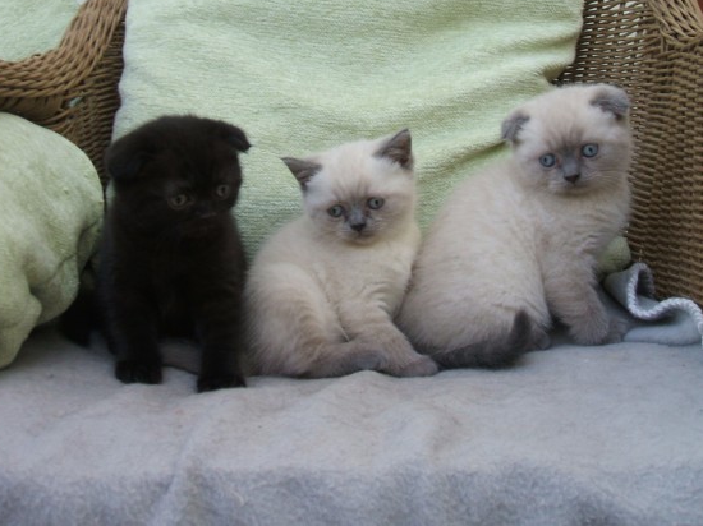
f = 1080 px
The estimated depth of the cream kitten at pixel (527, 235) from the camera is 69.1 cm.
